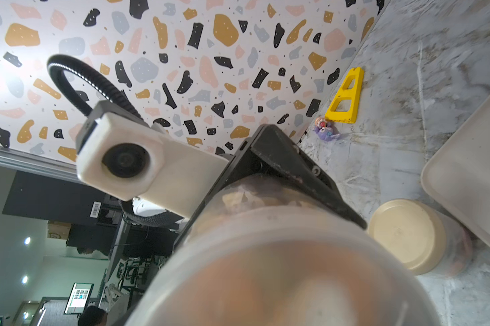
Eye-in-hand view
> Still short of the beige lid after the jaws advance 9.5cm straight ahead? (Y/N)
Y
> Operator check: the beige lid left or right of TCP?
Looks like right.
